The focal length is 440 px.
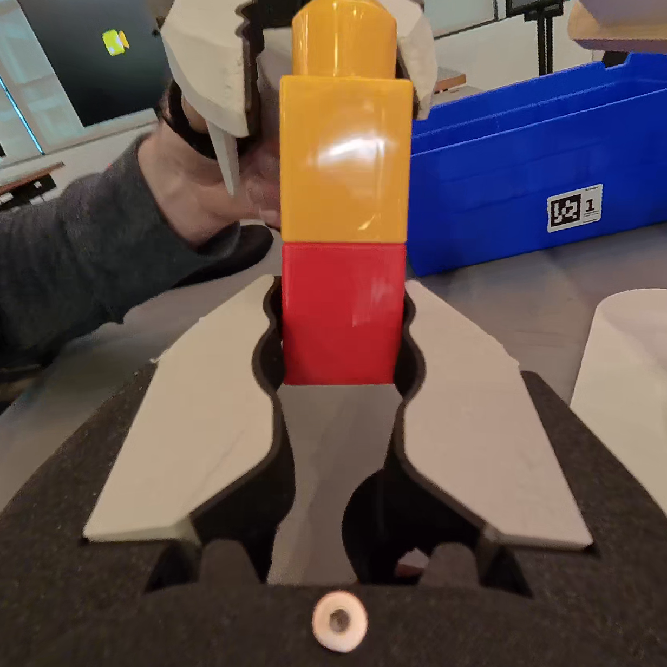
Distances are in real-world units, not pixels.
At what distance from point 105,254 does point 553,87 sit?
0.473 metres

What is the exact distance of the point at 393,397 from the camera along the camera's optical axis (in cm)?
26.0

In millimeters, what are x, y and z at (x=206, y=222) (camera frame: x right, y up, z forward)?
(-83, 72, 282)

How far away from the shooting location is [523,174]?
315 millimetres

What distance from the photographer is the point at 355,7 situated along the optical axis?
97 millimetres

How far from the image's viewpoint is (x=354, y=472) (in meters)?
0.222

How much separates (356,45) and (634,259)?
0.303 metres

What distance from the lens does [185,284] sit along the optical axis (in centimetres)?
50.3

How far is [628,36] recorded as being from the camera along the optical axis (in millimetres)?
160

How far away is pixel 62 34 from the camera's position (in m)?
3.237

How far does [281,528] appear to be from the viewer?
0.207 m

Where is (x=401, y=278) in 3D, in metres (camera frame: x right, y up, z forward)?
(0.018, 0.014, 0.111)

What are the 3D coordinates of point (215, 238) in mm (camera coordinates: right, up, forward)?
(-83, 67, 306)

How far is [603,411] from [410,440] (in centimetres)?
17.7

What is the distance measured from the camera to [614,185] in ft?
1.054

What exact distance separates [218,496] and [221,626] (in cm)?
2.0
